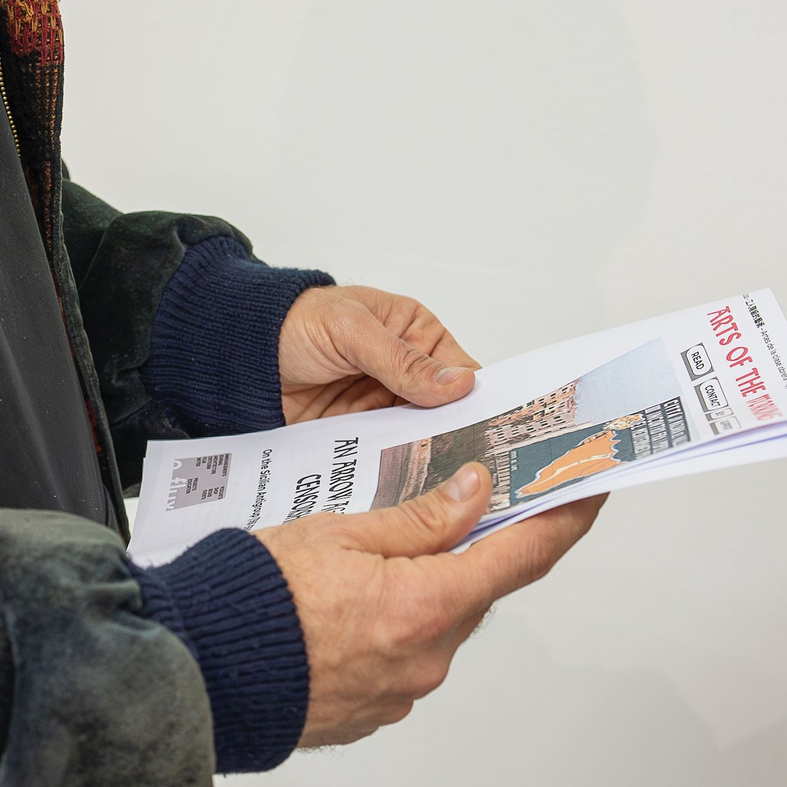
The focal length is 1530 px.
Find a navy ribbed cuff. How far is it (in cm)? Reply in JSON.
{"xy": [236, 643], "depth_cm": 51.5}
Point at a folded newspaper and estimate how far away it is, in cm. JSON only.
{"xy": [526, 433], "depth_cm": 66.0}
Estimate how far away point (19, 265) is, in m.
0.639
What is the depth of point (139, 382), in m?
0.778
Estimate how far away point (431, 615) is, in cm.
55.7
